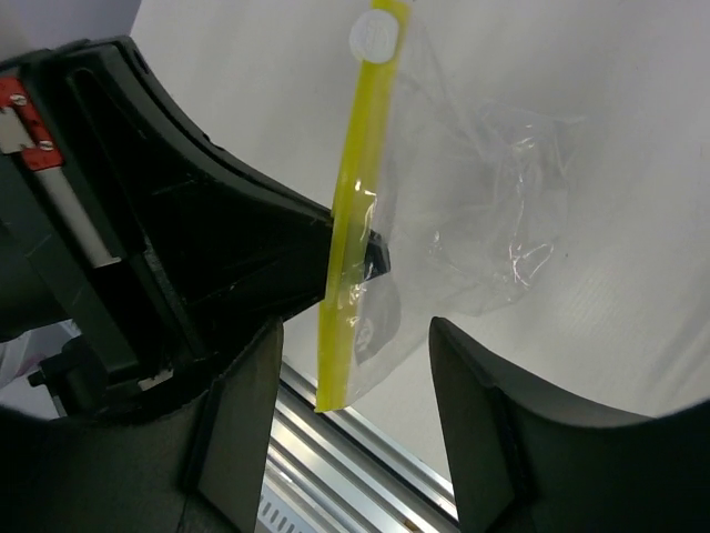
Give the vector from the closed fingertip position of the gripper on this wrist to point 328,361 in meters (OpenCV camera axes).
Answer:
(-0.011, 0.018, 0.030)

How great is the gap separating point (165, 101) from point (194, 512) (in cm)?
12.3

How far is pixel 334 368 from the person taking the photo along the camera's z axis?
0.18 meters

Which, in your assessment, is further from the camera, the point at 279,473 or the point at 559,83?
the point at 279,473

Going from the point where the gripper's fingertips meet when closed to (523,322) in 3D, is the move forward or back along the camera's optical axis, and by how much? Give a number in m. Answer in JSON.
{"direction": "forward", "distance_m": 0.193}

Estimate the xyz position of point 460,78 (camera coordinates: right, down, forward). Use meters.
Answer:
(0.083, -0.157, 0.352)

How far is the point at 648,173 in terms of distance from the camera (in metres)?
0.30

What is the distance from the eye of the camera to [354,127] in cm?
15.0

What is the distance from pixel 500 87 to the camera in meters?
0.34

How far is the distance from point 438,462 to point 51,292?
341 millimetres

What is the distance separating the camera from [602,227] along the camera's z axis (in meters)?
0.32

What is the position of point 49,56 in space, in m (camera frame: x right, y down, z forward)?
(-0.074, -0.051, 0.103)

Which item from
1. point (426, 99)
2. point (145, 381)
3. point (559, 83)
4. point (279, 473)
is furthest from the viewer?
point (279, 473)

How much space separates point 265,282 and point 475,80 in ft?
0.90

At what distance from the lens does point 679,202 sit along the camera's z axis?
0.30 meters

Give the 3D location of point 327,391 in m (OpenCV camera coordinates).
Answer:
(-0.013, 0.051, 0.185)

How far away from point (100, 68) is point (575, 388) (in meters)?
0.35

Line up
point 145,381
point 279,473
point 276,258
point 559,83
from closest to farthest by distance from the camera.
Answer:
point 145,381 < point 276,258 < point 559,83 < point 279,473

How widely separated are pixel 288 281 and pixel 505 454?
10.9 cm

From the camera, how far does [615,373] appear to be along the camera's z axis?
318 millimetres

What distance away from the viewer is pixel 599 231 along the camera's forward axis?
31.8cm

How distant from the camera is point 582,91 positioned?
31.8 cm

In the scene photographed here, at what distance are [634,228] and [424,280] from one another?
0.522ft

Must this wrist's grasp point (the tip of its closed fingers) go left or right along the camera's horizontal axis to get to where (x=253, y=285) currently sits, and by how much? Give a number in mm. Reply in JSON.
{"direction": "left", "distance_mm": 38}

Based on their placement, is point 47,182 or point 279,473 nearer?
point 47,182

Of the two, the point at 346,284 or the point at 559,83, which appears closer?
the point at 346,284

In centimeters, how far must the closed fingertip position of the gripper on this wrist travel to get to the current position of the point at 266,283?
3.9
